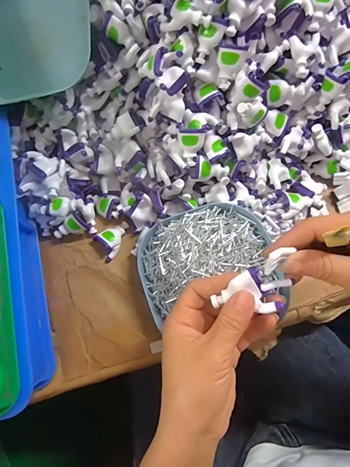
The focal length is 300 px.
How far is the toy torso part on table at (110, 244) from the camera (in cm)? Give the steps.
Edge pixels: (94, 240), (126, 222)
True size ≈ 4.3 cm
Size in the image = sqrt((126 - 94)^2 + (240 - 222)^2) = 37 px
Depth = focal length * true size / size in the image = 300 * 4.3 / 37 = 34.9 cm
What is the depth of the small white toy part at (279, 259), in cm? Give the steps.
Edge pixels: (265, 274), (293, 247)
True size ≈ 2.8 cm
Size in the image = sqrt((293 - 265)^2 + (274 - 247)^2) = 39 px
Depth = focal length * true size / size in the image = 300 * 2.8 / 39 = 21.5 cm
